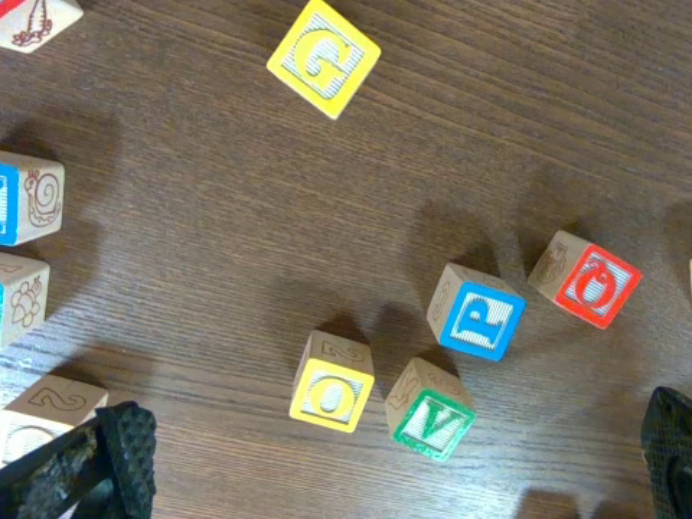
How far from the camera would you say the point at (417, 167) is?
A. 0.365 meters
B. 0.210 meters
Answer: B.
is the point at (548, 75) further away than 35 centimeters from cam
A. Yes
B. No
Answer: B.
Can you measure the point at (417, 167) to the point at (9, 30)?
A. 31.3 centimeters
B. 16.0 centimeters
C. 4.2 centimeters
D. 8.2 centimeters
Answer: B.
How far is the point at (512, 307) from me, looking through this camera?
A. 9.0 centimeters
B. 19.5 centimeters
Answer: B.
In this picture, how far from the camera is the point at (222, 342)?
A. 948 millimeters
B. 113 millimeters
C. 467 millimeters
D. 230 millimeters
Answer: D.
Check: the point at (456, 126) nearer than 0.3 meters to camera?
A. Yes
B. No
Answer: A.
